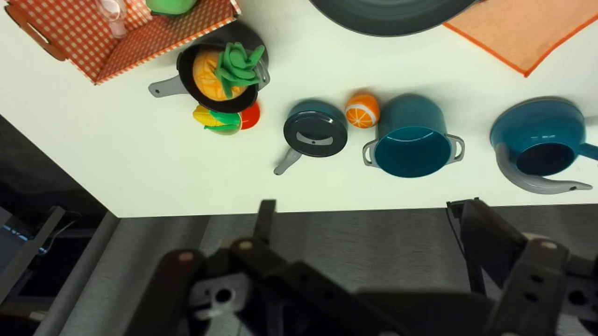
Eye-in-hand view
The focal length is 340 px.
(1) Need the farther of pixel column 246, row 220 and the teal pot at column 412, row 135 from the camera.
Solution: Pixel column 246, row 220
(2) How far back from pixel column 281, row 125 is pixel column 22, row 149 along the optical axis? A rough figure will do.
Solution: 1.59 meters
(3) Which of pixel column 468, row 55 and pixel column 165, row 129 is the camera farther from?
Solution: Pixel column 165, row 129
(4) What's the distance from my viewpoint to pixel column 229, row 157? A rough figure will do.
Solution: 0.74 meters
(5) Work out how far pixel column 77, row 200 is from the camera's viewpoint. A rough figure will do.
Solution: 2.63 meters
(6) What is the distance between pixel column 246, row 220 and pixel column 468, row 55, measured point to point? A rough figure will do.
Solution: 0.88 meters
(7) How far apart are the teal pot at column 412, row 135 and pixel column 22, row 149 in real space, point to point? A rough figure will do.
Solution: 2.60 meters
